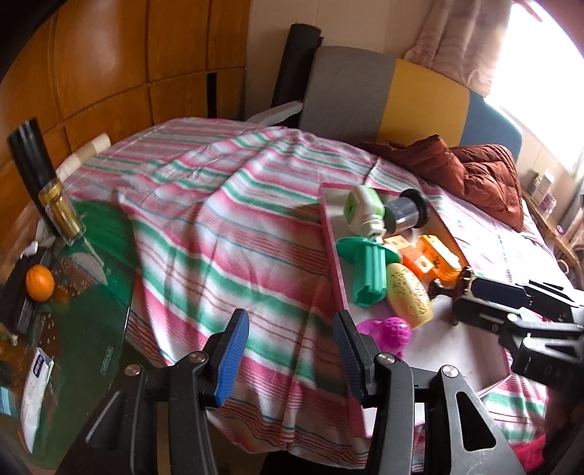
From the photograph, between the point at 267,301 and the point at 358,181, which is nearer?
the point at 267,301

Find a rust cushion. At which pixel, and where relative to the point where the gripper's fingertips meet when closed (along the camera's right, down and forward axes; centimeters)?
(474,171), offset (51.6, -26.9, 30.5)

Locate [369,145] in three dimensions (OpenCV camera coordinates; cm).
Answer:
(19.6, -27.0, 48.2)

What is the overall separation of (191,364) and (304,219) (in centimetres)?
23.8

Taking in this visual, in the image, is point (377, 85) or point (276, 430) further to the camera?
point (377, 85)

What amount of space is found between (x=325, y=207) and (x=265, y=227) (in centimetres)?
7.6

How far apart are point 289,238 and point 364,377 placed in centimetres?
20.4

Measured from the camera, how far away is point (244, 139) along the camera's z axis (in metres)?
0.435

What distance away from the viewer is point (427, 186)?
0.404 m

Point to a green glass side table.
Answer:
(83, 292)

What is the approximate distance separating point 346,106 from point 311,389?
3.403 feet

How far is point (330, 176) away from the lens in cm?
36.6

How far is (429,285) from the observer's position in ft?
0.685

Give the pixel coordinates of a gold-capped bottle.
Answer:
[58, 208]

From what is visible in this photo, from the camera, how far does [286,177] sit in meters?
0.352

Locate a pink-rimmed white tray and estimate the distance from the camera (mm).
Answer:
(330, 234), 224 mm

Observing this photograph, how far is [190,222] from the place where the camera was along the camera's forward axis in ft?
0.843

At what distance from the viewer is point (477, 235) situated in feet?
1.052

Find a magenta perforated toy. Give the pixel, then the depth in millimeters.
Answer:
(395, 329), 143 millimeters

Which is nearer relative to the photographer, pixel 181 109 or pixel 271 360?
pixel 271 360

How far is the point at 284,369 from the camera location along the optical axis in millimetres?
160

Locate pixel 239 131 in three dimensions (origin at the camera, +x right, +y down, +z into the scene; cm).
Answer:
(-12.8, -31.1, 49.4)
